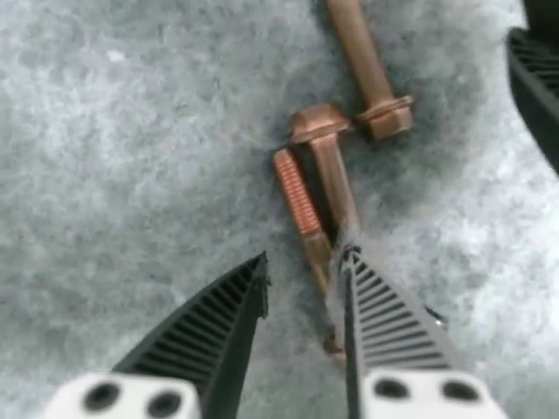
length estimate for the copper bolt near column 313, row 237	45 mm
